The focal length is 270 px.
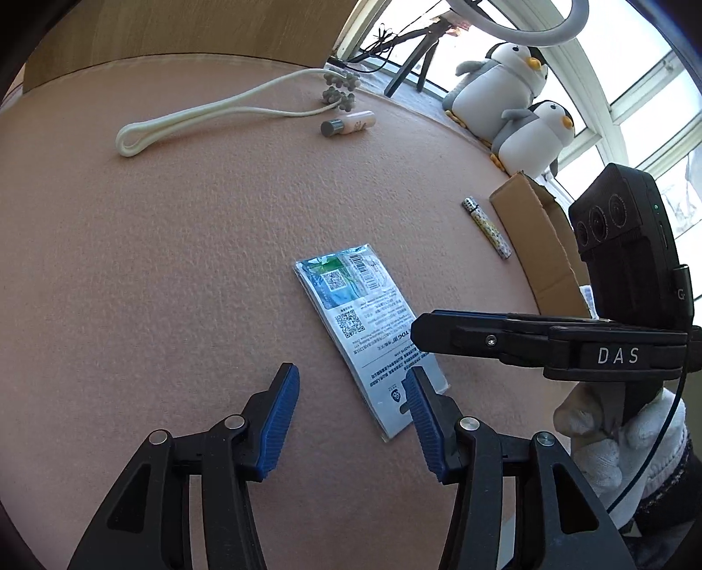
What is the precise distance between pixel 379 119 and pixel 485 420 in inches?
13.49

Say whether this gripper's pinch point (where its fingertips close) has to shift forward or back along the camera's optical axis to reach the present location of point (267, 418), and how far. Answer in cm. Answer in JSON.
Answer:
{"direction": "back", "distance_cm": 5.0}

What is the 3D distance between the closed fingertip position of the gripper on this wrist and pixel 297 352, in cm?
2.9

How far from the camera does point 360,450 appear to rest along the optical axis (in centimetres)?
12.4

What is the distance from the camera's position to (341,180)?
7.79 inches

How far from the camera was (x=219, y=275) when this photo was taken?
12.8 centimetres

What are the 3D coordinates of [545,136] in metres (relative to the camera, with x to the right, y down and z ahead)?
(0.367, -0.310, 0.345)

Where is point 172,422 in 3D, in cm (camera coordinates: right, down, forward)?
(-8.0, 5.4, 9.1)

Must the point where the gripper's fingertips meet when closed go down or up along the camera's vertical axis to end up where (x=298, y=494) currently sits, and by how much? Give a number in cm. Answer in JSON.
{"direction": "down", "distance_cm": 5.7}

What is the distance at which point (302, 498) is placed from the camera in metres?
0.101

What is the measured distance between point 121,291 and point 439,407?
15.3cm

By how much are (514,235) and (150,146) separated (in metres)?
0.394

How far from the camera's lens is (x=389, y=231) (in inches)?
7.80

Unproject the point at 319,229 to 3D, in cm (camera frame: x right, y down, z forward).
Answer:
(-2.1, -4.5, 16.8)

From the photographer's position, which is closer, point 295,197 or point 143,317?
point 143,317

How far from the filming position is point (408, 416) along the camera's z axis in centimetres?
14.0

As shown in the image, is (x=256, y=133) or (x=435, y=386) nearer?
(x=435, y=386)

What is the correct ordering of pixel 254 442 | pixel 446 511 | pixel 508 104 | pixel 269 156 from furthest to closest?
1. pixel 508 104
2. pixel 269 156
3. pixel 446 511
4. pixel 254 442

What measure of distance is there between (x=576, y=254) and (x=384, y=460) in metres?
0.449

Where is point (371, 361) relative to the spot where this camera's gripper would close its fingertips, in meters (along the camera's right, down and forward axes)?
(0.011, -0.001, 0.013)

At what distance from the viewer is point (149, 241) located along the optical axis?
0.114 meters

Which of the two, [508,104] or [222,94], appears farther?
[508,104]

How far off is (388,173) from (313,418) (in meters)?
0.214

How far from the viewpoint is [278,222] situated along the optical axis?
15.7 cm

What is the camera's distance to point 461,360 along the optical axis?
0.592ft

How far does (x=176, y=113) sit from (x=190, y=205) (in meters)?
0.082

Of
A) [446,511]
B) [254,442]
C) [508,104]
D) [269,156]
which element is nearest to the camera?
[254,442]
